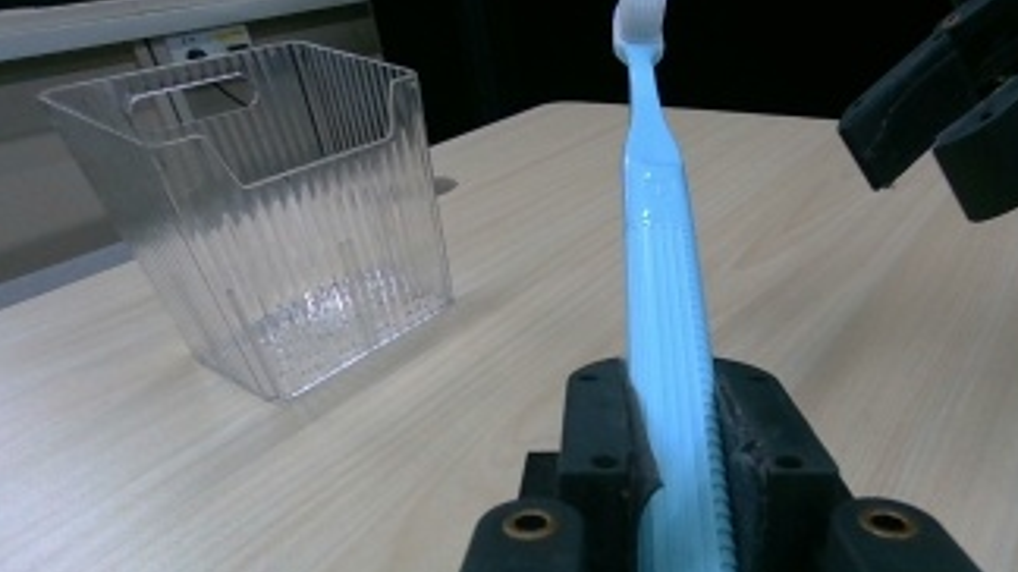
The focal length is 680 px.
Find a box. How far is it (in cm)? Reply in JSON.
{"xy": [271, 212], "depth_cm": 23.8}
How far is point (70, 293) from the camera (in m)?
0.38
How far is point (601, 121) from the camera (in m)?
0.60
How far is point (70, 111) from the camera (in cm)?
23.0
